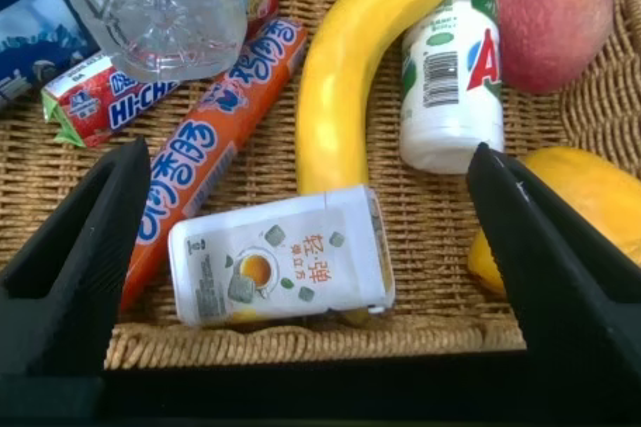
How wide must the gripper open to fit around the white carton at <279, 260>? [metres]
About 0.041 metres, judging by the image.
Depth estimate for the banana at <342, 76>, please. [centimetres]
Around 21.4 centimetres.
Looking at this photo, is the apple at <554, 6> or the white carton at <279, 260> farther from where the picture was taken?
The apple is the more distant one.
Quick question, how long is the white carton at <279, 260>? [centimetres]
Estimated 7.9 centimetres.
